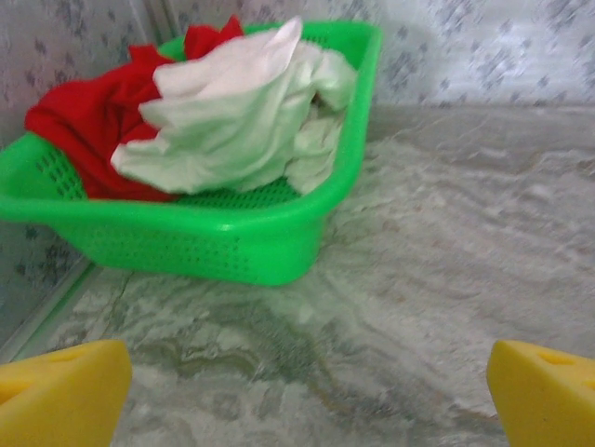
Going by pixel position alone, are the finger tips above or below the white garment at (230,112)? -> Below.
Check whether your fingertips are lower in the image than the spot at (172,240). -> Yes.
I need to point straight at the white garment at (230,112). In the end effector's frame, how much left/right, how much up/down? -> 6 centimeters left, 3 centimeters up.
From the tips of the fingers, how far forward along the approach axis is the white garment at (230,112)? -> 21 centimeters.
